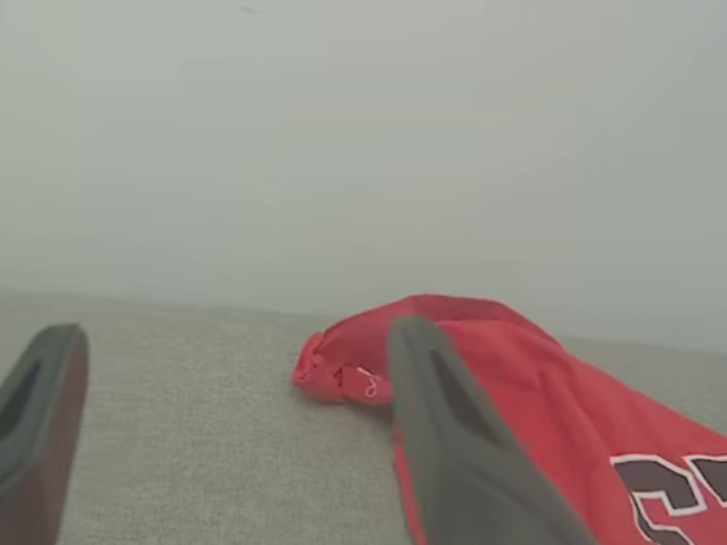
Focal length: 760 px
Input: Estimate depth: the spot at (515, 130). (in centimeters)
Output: 61.6 cm
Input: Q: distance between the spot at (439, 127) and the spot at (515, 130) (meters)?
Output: 0.061 m
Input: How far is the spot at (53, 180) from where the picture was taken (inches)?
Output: 22.7 in
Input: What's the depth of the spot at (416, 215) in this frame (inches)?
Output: 25.0 in
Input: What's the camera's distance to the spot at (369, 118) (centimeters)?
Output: 59.3 cm
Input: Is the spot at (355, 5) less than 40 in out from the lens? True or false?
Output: true
